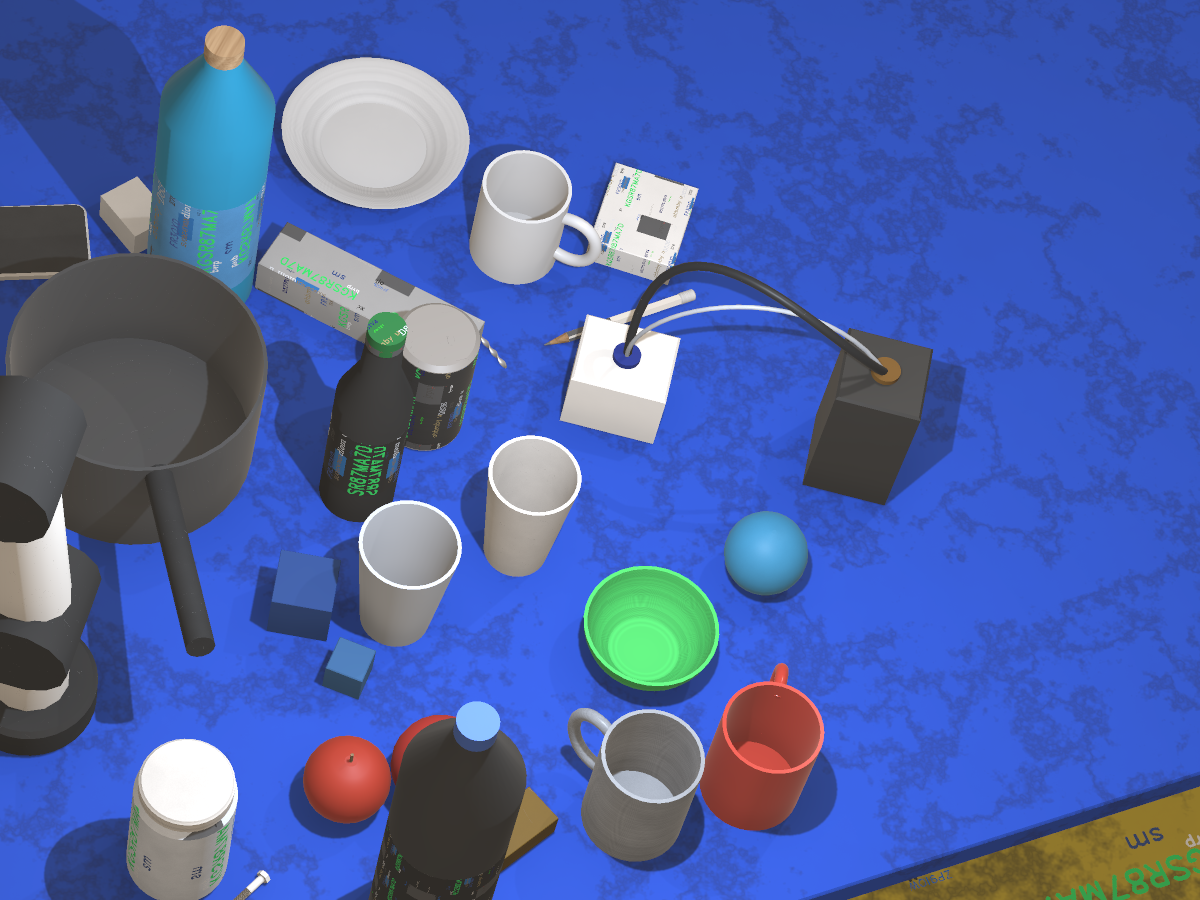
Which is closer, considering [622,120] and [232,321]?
[232,321]

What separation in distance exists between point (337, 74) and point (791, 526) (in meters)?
0.577

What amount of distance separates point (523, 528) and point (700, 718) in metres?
0.205

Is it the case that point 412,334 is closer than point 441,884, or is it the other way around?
point 441,884

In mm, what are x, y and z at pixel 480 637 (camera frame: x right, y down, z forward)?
(-93, 146, 2838)

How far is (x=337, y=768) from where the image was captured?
105.96 inches

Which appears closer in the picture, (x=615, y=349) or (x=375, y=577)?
(x=375, y=577)

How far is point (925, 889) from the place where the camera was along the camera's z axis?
12.381 ft

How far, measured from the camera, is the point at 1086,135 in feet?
10.505

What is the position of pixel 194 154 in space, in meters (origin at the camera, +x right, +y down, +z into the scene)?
(-0.309, -0.225, 2.766)

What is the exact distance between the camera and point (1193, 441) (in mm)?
3044

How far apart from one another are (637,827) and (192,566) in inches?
15.08

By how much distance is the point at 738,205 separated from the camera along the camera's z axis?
310.1 centimetres

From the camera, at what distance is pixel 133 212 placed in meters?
2.966

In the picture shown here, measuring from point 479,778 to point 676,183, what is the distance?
2.508 feet

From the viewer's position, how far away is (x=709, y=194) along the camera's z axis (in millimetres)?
3103

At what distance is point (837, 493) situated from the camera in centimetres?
295.8
